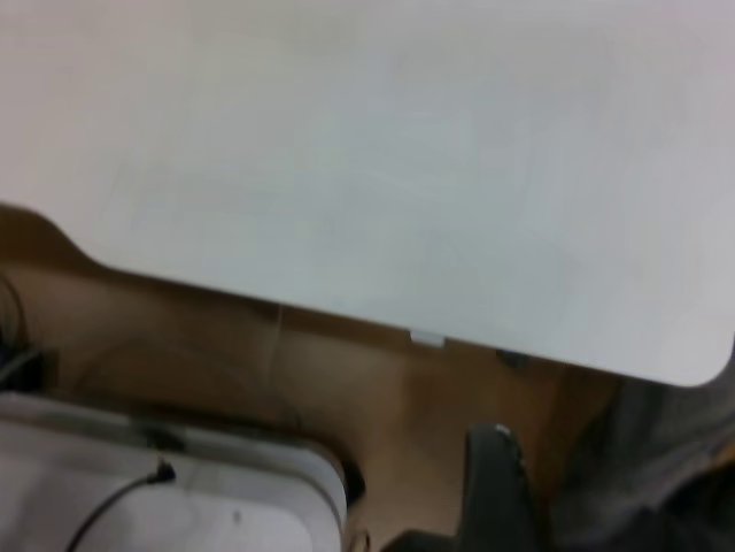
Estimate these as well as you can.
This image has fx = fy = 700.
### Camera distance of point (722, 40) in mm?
453

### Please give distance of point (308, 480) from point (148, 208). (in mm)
436

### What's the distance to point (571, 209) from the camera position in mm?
447

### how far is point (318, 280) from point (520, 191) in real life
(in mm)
141

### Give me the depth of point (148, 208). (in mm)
445

